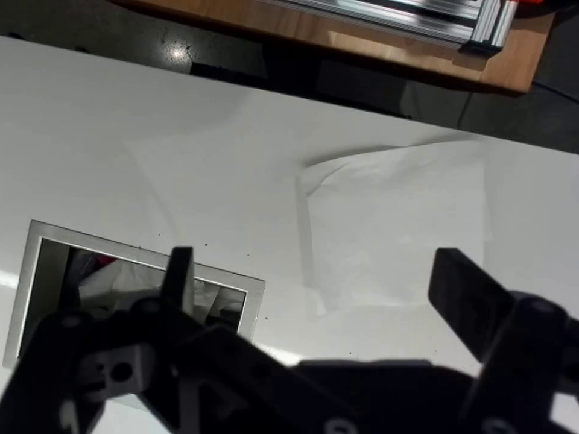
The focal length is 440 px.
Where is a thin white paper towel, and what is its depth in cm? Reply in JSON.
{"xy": [397, 198], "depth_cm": 46.8}
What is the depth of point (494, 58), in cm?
50.5
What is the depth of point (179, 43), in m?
1.150
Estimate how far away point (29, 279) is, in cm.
53.7
